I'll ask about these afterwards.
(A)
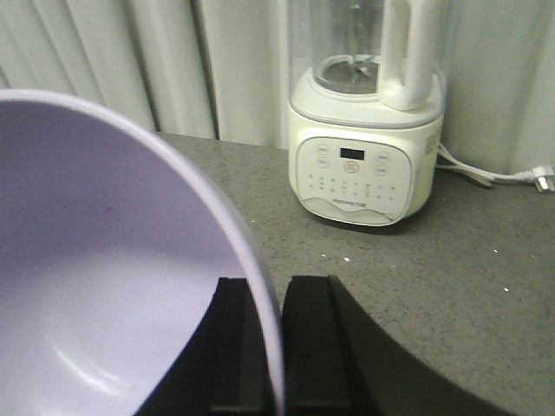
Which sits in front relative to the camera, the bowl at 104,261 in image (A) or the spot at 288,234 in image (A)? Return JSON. {"result": "bowl at 104,261 in image (A)"}
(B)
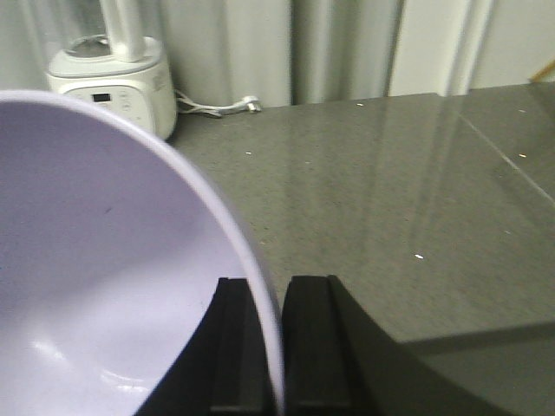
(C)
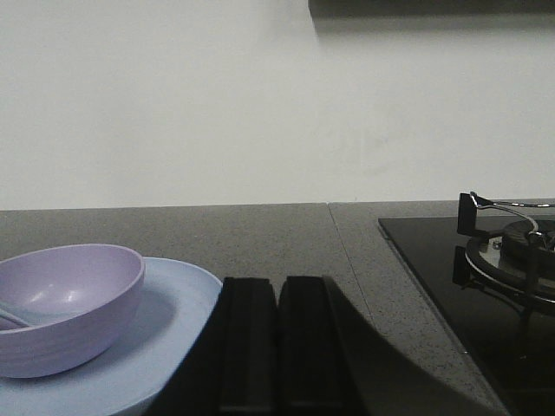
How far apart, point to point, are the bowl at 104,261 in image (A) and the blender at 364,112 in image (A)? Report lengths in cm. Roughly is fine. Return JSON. {"result_cm": 41}
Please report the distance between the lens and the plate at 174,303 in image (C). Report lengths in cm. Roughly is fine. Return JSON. {"result_cm": 38}
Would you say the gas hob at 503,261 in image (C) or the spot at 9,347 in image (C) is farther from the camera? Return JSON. {"result": "gas hob at 503,261 in image (C)"}
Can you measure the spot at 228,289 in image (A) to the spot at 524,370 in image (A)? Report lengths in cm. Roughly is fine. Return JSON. {"result_cm": 45}
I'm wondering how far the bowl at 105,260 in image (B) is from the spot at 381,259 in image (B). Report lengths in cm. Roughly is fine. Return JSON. {"result_cm": 49}
